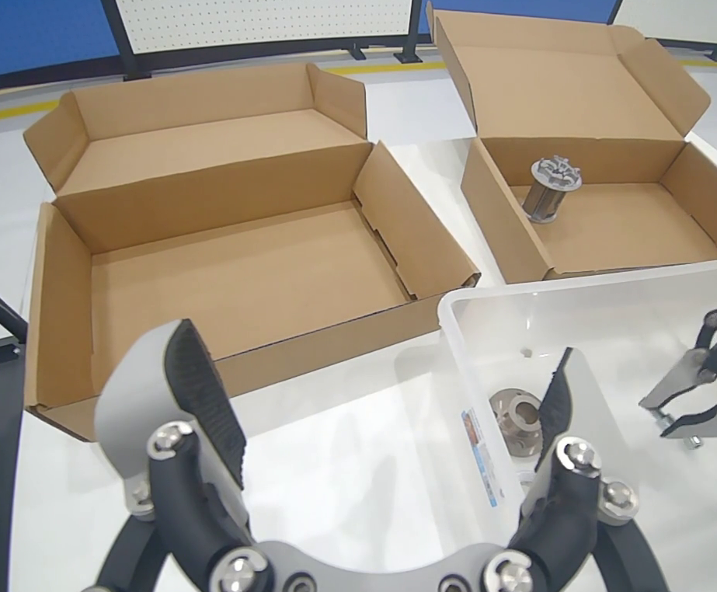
Please compute the straight-line distance between the surface at 29,235 and the surface at 22,21.
A. 1.821 m
B. 0.583 m
C. 1.030 m
-> C. 1.030 m
How far from the camera would you say the surface at 156,179 is?
A. 0.366 m
B. 0.259 m
C. 0.184 m
-> A. 0.366 m
Work out how far the surface at 22,21 is from the camera's viewpoint.
A. 1.446 m
B. 2.182 m
C. 3.292 m
-> A. 1.446 m
For this photo, is the surface at 426,520 or the surface at 196,248 closer to the camera?
A. the surface at 196,248
B. the surface at 426,520
-> B. the surface at 426,520
Along the viewing direction, how far away is the surface at 596,308?
A. 0.309 m
B. 0.131 m
C. 0.475 m
D. 0.201 m
-> A. 0.309 m
Checking: how far is the surface at 29,235 from my camera right now?
A. 0.471 m
B. 0.722 m
C. 1.692 m
D. 1.105 m
-> D. 1.105 m
For the log: distance between the surface at 426,520 and the surface at 596,308?
A. 0.115 m
B. 0.060 m
C. 0.222 m
D. 0.031 m
-> C. 0.222 m
